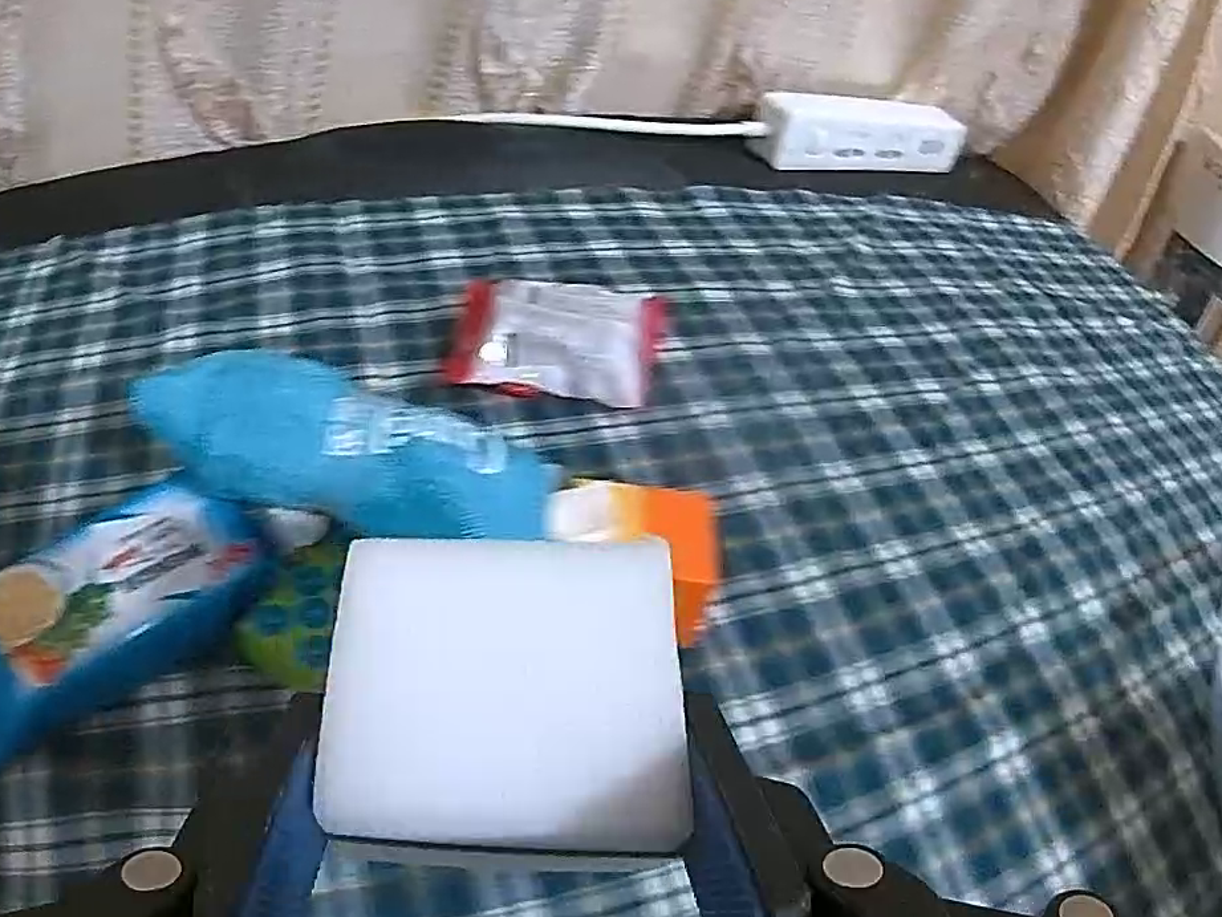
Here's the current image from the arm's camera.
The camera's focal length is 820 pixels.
Which side of the white power strip is the white foam block at pixel 504,696 not on, right or left?
[1] left
[2] right
-> 2
If the two objects were actually the same size, which would look bigger in the image, the white foam block at pixel 504,696 or the white power strip?
[1] the white power strip
[2] the white foam block
-> 2
With 12 o'clock as straight ahead, which is closer to the direction of the blue wipes packet at pixel 93,616 for a viewer in front of the camera looking back at it: 9 o'clock or 3 o'clock?
[1] 9 o'clock
[2] 3 o'clock
-> 2
After turning the image a quarter turn counterclockwise, would the blue wipes packet at pixel 93,616 sit above or below the white foam block at pixel 504,696?
[1] below
[2] above
-> 1
If the two objects were actually the same size, which would look bigger in the image, the white power strip or the blue wipes packet at pixel 93,616?
[1] the white power strip
[2] the blue wipes packet
-> 2
Sliding the white power strip straight sideways out of the frame, which way is the shorter trip, right or left?
[1] left
[2] right
-> 2
